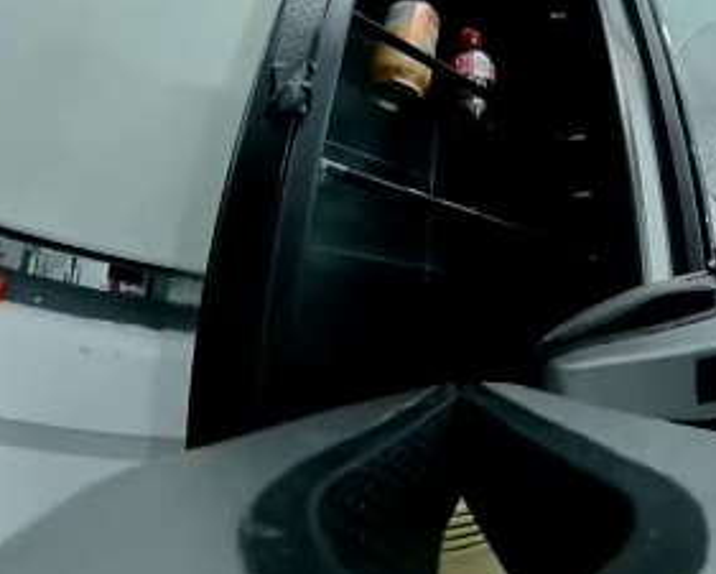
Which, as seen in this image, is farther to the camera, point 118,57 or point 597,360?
point 118,57

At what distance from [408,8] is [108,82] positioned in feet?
1.816

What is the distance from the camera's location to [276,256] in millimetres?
145

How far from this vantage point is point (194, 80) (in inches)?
25.84

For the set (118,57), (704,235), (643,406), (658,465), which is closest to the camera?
(658,465)

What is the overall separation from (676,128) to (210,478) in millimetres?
437

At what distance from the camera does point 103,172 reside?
0.586m

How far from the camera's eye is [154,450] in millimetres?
455

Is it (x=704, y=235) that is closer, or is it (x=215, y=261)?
(x=215, y=261)

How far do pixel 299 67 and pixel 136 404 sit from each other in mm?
433

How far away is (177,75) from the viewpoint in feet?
2.093

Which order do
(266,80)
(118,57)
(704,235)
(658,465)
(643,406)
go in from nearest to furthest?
(658,465)
(643,406)
(266,80)
(704,235)
(118,57)

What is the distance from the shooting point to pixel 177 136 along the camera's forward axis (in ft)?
2.115

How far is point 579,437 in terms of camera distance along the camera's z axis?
7.2 cm

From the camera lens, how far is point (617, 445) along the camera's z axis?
0.212ft

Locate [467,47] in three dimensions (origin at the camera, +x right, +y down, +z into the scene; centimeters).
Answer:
(13.0, -30.1, 40.9)

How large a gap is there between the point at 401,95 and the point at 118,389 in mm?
443

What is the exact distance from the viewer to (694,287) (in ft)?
0.468

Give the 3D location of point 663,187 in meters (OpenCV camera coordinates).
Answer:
(0.304, -0.088, 0.299)

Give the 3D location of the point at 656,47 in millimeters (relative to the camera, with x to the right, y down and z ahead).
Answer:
(317, -251, 281)

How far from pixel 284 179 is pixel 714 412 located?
18.5 centimetres

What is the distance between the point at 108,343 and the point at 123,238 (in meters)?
0.233
